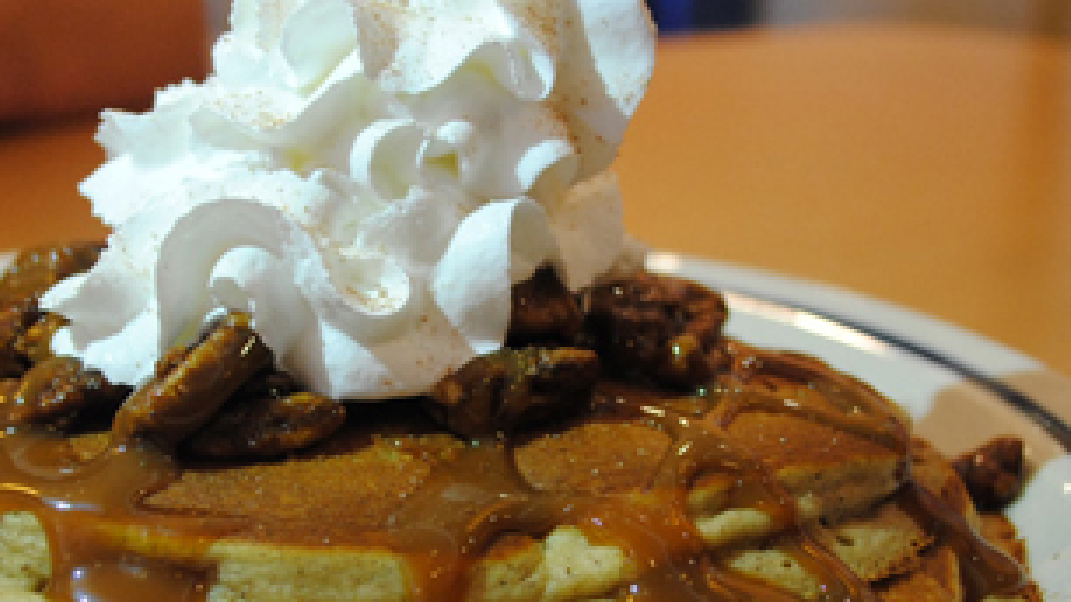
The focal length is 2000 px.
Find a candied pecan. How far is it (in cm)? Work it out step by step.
Pixel: (516, 390)
Endpoints: (432, 407), (603, 369)
Span in pixels = √((603 - 432)² + (407 - 369)²) = 175 px
Actual span ≈ 2.7 cm
Distance = focal length × actual span / span in pixels = 2000 × 2.7 / 175 = 30.9 cm
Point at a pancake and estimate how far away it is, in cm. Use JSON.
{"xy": [421, 558], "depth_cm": 27.2}
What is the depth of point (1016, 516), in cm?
33.7
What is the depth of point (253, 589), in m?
0.276
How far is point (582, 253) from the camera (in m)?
0.328
